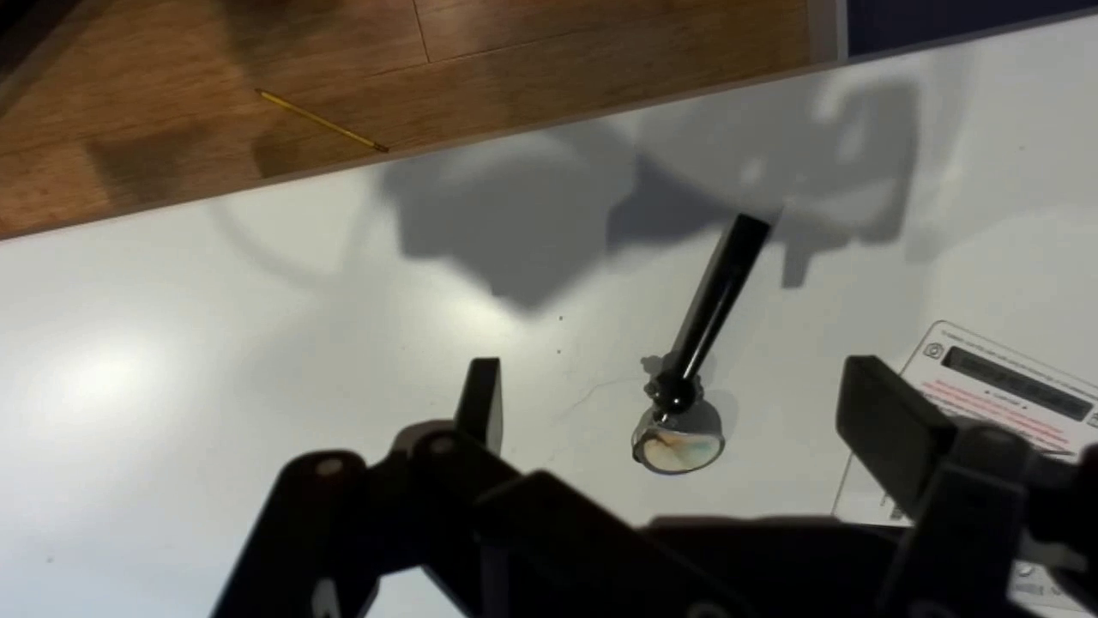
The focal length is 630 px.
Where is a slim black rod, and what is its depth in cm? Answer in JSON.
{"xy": [738, 251], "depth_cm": 19.3}
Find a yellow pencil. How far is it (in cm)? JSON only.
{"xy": [276, 99], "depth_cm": 90.2}
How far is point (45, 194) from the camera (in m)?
0.924
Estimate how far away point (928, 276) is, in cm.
21.1
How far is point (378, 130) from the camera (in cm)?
92.2
